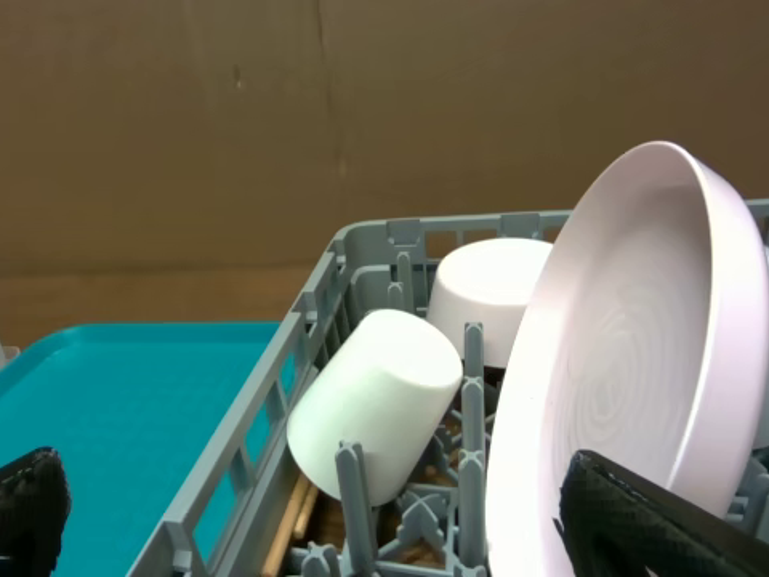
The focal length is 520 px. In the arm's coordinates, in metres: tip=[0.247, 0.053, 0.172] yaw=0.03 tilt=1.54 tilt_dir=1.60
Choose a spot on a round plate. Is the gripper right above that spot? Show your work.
Round plate: at (635, 383)
Where the gripper would land: below the picture
Error right in the picture ≈ 0.120 m
Error up in the picture ≈ 0.098 m
Picture right, in the arm's axes = (cos(yaw), sin(yaw)) = (cos(0.03), sin(0.03)) = (1.000, 0.030)
Picture up, in the arm's axes = (-sin(yaw), cos(yaw)) = (-0.030, 1.000)
Move = error right · picture right + error up · picture up = 0.120 · (1.000, 0.030) + 0.098 · (-0.030, 1.000) = (0.117, 0.102) m
New position = tip + move = (0.247, 0.053) + (0.117, 0.102) = (0.364, 0.155) m
Length of the move = √(0.117² + 0.102²) = 0.155 m
Lined up (within 0.02 m)? 0.155 ≥ 0.02, so no
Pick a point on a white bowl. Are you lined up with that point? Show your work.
White bowl: at (486, 278)
Where the gripper would land: below the picture
Error right in the picture ≈ 0.102 m
Error up in the picture ≈ 0.241 m
Picture right, in the arm's axes = (cos(yaw), sin(yaw)) = (cos(0.03), sin(0.03)) = (1.000, 0.030)
Picture up, in the arm's axes = (-sin(yaw), cos(yaw)) = (-0.030, 1.000)
Move = error right · picture right + error up · picture up = 0.102 · (1.000, 0.030) + 0.241 · (-0.030, 1.000) = (0.095, 0.244) m
New position = tip + move = (0.247, 0.053) + (0.095, 0.244) = (0.342, 0.297) m
Length of the move = √(0.095² + 0.244²) = 0.262 m
Lined up (within 0.02 m)? 0.262 ≥ 0.02, so no
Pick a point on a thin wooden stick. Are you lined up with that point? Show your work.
Thin wooden stick: at (276, 553)
Where the gripper would land: below the picture
Error right in the picture ≈ -0.042 m
Error up in the picture ≈ 0.103 m
Picture right, in the arm's axes = (cos(yaw), sin(yaw)) = (cos(0.03), sin(0.03)) = (1.000, 0.030)
Picture up, in the arm's axes = (-sin(yaw), cos(yaw)) = (-0.030, 1.000)
Move = error right · picture right + error up · picture up = -0.042 · (1.000, 0.030) + 0.103 · (-0.030, 1.000) = (-0.045, 0.102) m
New position = tip + move = (0.247, 0.053) + (-0.045, 0.102) = (0.202, 0.155) m
Length of the move = √((-0.045)² + 0.102²) = 0.111 m
Lined up (within 0.02 m)? 0.111 ≥ 0.02, so no
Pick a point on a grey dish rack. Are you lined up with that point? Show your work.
Grey dish rack: at (372, 274)
Where the gripper would land: below the picture
Error right in the picture ≈ 0.034 m
Error up in the picture ≈ 0.358 m
Picture right, in the arm's axes = (cos(yaw), sin(yaw)) = (cos(0.03), sin(0.03)) = (1.000, 0.030)
Picture up, in the arm's axes = (-sin(yaw), cos(yaw)) = (-0.030, 1.000)
Move = error right · picture right + error up · picture up = 0.034 · (1.000, 0.030) + 0.358 · (-0.030, 1.000) = (0.023, 0.359) m
New position = tip + move = (0.247, 0.053) + (0.023, 0.359) = (0.270, 0.412) m
Length of the move = √(0.023² + 0.359²) = 0.360 m
Lined up (within 0.02 m)? 0.360 ≥ 0.02, so no
